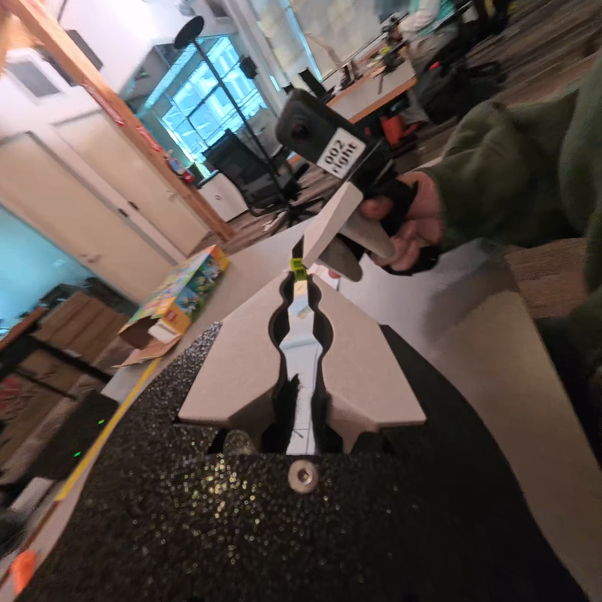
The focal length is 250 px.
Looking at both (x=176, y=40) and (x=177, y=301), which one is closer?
(x=177, y=301)

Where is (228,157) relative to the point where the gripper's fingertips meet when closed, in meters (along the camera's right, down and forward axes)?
(-0.548, -1.070, 1.763)

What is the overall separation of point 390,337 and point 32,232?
4.549 m

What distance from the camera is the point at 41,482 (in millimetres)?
431

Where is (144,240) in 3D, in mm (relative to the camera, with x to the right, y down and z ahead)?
(-2551, -978, 4114)

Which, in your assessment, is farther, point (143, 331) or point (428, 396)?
point (143, 331)

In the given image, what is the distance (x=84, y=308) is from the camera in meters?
3.335

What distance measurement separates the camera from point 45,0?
325.9cm

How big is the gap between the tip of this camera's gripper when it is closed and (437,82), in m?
3.471

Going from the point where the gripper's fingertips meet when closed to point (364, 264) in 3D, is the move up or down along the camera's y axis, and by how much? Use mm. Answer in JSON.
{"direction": "up", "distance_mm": 36}

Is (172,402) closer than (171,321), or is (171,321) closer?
(172,402)

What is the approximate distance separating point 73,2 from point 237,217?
3239mm

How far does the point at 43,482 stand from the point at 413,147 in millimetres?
2947

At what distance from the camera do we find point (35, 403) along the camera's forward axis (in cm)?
279.6

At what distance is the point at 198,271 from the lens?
0.607m

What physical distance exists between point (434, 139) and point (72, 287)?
445.4cm

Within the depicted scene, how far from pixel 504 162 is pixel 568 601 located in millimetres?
271

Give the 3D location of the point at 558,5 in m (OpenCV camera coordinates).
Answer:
(2.699, -3.103, 2.649)

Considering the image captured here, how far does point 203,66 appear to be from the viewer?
4976mm

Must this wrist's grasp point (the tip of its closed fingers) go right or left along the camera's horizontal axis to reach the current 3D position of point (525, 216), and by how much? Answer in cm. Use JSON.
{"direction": "right", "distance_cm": 20.2}

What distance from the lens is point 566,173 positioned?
18.1 centimetres

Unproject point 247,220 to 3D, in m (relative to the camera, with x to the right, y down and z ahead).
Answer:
(-0.868, -1.304, 4.079)

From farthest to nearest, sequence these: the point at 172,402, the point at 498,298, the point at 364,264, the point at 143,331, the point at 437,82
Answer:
1. the point at 437,82
2. the point at 143,331
3. the point at 364,264
4. the point at 498,298
5. the point at 172,402

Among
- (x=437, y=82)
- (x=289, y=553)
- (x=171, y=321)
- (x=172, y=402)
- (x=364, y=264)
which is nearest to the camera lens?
(x=289, y=553)

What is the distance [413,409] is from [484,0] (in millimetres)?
3311

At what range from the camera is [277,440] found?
0.234m

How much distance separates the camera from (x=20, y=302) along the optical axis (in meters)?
2.862
